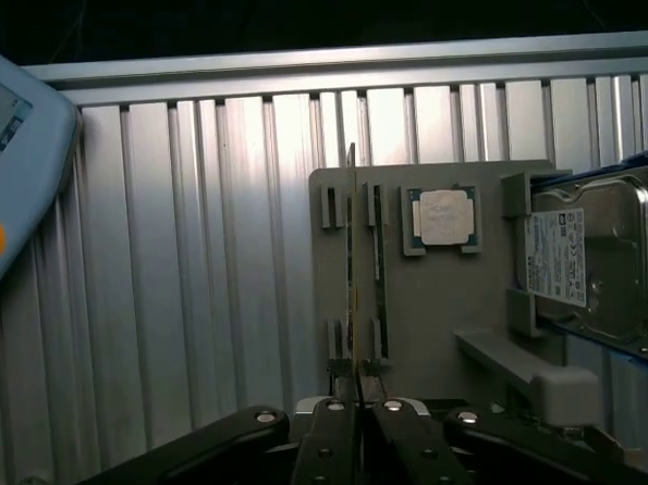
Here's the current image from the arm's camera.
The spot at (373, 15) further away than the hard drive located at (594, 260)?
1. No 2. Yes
2

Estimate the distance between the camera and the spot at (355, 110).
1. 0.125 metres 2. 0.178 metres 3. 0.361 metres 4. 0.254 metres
3

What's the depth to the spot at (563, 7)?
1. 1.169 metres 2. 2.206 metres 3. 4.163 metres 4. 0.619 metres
1

